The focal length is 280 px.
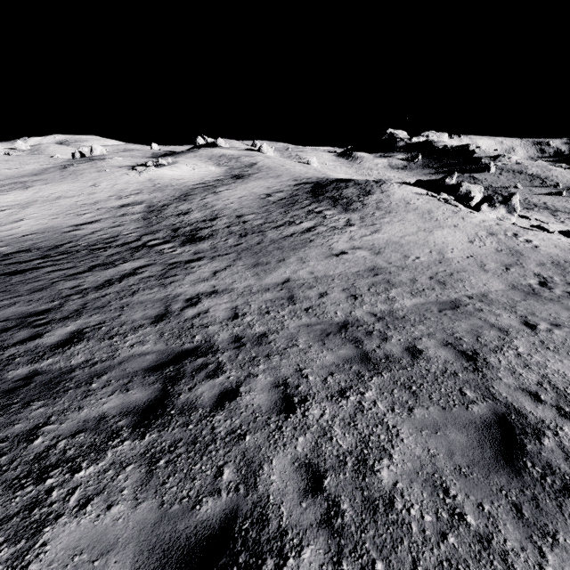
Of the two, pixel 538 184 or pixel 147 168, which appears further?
pixel 538 184

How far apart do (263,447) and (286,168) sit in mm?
53028

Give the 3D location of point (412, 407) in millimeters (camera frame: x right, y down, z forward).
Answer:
(2046, 1960, 4562)

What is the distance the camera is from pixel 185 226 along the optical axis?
20.9 meters

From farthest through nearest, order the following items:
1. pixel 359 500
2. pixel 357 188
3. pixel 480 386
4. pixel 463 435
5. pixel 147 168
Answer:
pixel 147 168, pixel 357 188, pixel 480 386, pixel 463 435, pixel 359 500

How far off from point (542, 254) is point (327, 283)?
1339cm

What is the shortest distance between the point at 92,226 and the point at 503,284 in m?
25.6

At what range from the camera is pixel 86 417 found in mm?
4344

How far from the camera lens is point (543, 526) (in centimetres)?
283

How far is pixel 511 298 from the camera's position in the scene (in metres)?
9.92

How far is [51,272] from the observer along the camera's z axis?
41.3ft

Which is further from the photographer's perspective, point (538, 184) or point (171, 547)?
point (538, 184)

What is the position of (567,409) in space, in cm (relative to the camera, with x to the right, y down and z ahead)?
(448, 197, 452)

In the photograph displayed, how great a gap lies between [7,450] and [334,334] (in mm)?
6107

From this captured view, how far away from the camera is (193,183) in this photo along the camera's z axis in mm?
37031

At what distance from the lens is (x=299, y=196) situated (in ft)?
93.6

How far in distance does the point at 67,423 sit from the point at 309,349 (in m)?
4.45

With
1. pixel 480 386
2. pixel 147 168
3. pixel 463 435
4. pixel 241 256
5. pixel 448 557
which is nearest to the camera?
pixel 448 557

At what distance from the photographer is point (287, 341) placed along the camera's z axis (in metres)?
6.91

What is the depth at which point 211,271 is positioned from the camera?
12422mm

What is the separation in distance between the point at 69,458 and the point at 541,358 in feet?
28.1

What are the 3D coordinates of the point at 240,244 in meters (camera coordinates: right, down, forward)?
(-2.65, -2.39, 16.81)

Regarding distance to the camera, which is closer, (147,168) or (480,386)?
(480,386)
